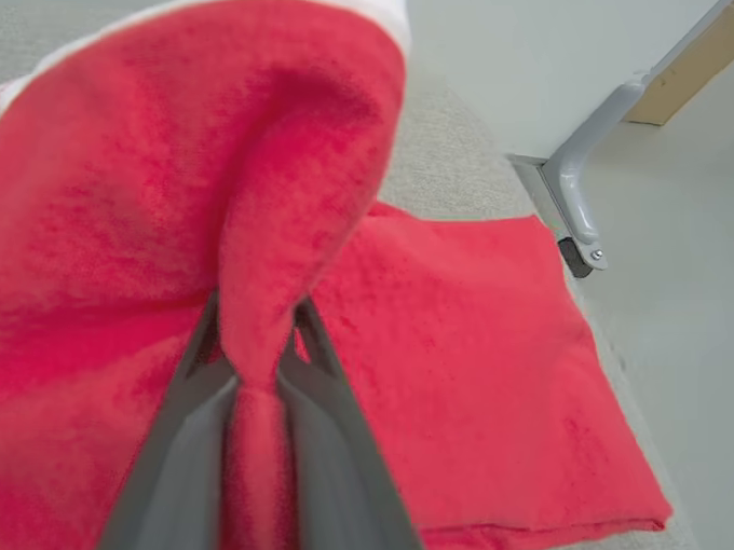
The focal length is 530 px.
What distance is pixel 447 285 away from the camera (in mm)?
220

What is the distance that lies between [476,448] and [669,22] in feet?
2.553

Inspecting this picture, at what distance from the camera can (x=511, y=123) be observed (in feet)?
2.848

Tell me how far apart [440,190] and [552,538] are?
0.173 meters

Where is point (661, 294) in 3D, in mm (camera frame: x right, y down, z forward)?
(464, 30, 983)

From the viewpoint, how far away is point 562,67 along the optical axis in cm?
79.6

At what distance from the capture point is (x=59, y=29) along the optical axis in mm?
243

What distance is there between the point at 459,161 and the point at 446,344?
0.532 ft

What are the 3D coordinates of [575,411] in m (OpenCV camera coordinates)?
(0.081, 0.054, 0.238)

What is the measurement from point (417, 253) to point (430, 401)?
0.057 m

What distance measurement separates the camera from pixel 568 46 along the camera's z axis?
76.4cm

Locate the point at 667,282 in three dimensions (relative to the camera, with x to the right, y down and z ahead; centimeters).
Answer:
(48.7, 1.0, 101.0)

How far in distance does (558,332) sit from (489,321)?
38 millimetres

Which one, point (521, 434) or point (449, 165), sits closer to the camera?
point (521, 434)

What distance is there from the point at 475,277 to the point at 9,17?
0.259 m

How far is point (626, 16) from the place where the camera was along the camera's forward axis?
746mm

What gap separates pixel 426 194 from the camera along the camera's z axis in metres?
0.301

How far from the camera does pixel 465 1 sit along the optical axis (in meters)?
0.661

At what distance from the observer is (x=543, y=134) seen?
0.911m
